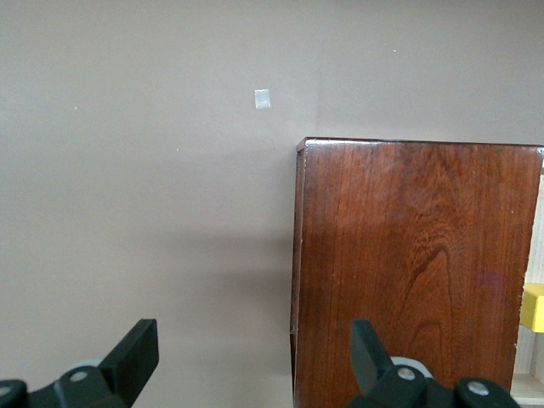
To bring the tool in line with the yellow block, nudge it right.
The along-axis distance from the fingertips to the yellow block works out to 0.258 m.
